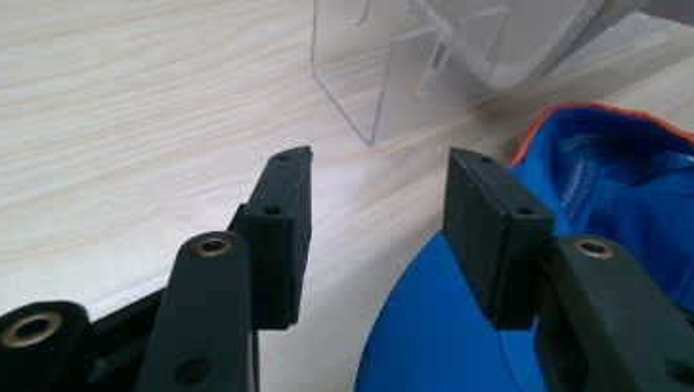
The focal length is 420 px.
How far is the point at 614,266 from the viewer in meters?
0.07

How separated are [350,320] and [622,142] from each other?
155 millimetres

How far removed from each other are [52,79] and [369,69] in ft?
0.58

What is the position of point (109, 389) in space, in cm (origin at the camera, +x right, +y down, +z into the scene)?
(-3.5, 2.9, 6.2)

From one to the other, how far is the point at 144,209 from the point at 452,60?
0.16 metres

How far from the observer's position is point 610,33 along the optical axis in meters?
0.30

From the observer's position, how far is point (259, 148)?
0.694 ft

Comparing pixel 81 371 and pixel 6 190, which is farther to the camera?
pixel 6 190

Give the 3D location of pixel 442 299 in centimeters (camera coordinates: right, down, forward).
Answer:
(3.2, 3.4, 13.8)

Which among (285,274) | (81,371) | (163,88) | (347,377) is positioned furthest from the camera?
(163,88)

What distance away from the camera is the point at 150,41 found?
248 millimetres

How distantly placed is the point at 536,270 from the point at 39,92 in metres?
0.25

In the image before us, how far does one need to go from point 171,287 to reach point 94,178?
15.5 cm

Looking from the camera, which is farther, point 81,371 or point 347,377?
point 347,377

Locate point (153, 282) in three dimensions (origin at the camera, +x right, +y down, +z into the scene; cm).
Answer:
(-7.8, 3.4, 16.8)

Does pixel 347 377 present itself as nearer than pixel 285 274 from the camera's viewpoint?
No

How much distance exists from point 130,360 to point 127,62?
0.721ft

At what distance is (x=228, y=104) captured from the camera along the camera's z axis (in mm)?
226

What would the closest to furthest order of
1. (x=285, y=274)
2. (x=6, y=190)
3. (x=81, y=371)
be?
1. (x=81, y=371)
2. (x=285, y=274)
3. (x=6, y=190)

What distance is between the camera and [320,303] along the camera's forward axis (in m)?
0.17

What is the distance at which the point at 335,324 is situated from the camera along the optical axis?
0.17 m

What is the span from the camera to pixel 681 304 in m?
0.15

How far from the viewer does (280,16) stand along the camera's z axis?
27.6cm
